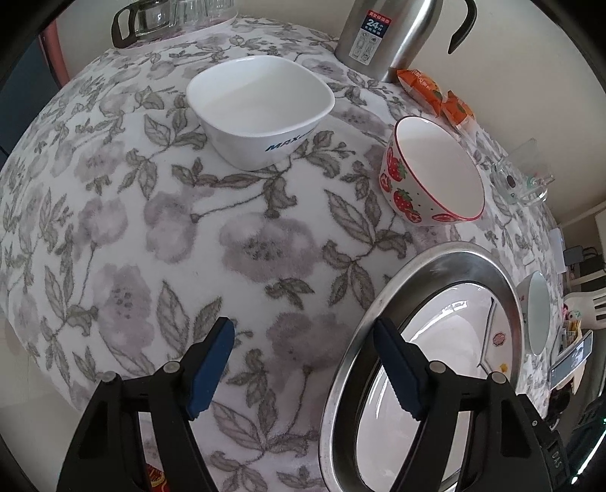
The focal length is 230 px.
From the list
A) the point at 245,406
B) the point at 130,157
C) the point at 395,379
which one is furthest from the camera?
the point at 130,157

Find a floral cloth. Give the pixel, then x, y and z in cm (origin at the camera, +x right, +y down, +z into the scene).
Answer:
[151, 226], at (-12.3, -2.7, 16.0)

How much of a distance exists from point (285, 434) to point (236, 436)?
0.038 meters

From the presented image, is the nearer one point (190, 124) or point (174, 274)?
point (174, 274)

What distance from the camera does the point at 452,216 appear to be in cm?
15.3

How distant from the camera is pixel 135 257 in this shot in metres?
0.152

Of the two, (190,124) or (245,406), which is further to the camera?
(190,124)

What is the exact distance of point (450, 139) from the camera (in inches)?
7.35

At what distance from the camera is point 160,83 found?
0.195 metres

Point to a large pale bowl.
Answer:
(535, 318)

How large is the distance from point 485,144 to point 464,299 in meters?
0.396

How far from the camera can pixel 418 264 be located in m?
0.127

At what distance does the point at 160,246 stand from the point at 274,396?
145 millimetres

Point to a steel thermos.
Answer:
(390, 30)

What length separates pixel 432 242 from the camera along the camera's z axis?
0.214m

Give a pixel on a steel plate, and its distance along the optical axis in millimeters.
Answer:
[435,265], 132 millimeters

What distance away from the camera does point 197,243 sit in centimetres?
16.6

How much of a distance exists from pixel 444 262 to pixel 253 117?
0.215 m

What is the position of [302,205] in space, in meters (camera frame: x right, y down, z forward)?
(0.001, -0.046, 0.192)

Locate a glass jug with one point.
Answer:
[151,14]

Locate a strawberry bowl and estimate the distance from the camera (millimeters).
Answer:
[432,177], 230 millimeters

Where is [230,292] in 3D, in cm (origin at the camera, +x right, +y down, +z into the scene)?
(-5.2, 2.3, 16.4)

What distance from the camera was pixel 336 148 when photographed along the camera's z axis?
0.215 meters
